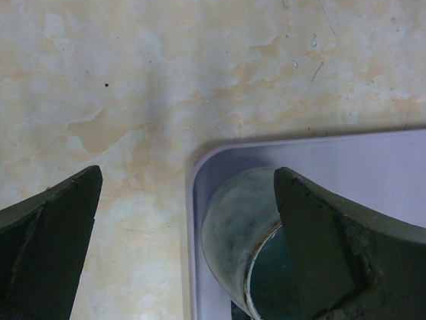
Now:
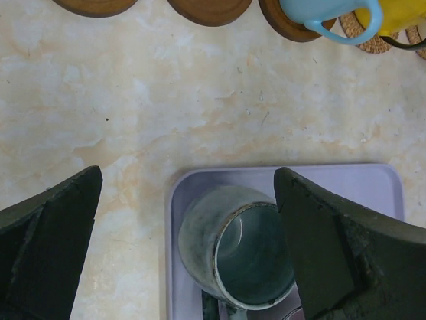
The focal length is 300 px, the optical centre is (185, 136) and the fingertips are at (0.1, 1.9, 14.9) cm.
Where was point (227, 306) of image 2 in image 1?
out of view
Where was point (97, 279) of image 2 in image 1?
[110, 271]
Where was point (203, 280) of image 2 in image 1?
[233, 294]
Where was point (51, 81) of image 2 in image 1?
[28, 37]
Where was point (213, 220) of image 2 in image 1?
[246, 229]
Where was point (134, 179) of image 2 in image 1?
[146, 159]
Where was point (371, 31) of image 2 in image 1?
out of view
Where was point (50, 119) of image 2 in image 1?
[33, 88]
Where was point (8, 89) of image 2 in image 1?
out of view
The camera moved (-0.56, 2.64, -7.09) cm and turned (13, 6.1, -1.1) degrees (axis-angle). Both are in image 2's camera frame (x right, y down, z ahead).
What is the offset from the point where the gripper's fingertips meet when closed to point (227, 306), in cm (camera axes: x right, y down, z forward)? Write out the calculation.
Same point in image 1: out of view, so can't triangulate
Depth by eye ~ 23.0 cm
Right of the camera ~ 3.2 cm
Down from the camera ~ 13.2 cm
Offset = (right, down, depth) - fingertips = (3.2, 13.2, 23.0) - (0.1, 1.9, 14.9) = (3.1, 11.3, 8.1) cm
Is that point where the fingertips would close? no
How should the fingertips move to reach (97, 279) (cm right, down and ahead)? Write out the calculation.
Same point in image 1: (110, 271)
Lens distortion: small
Without the rotation = (110, 271) rotated by (-13, -6.1, 1.1) degrees = (57, 369)
Shift in y = 369 - 279 = 90 px
Pixels from centre = 369 - 136 = 233 px
Depth = (focal length * move down - pixels from centre * move ahead) / shift = (300 * 2.64 - 233 * (-7.09)) / 90 = (792 - (-1651.97)) / 90 = 2443.97 / 90 = 27.2 cm
Right of the camera ~ -8.1 cm
Down from the camera ~ 13.0 cm
Offset = (right, down, depth) - fingertips = (-8.1, 13.0, 27.2) - (0.1, 1.9, 14.9) = (-8.2, 11.1, 12.3) cm
Is that point where the fingertips would close? no
